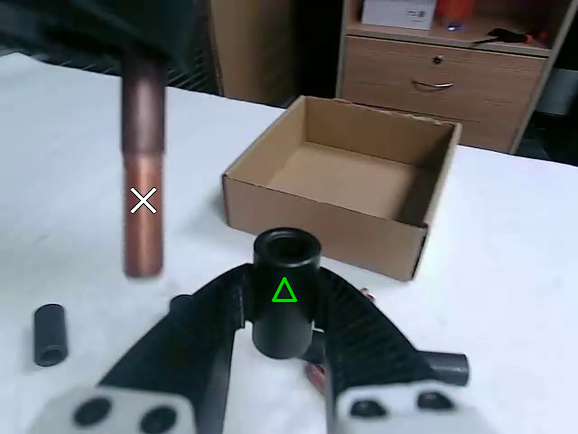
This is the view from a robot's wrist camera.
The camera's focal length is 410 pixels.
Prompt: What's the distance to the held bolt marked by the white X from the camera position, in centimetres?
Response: 9.6 cm

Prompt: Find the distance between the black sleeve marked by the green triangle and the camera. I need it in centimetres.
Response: 12.1 cm

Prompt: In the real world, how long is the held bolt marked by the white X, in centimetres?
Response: 5.2 cm

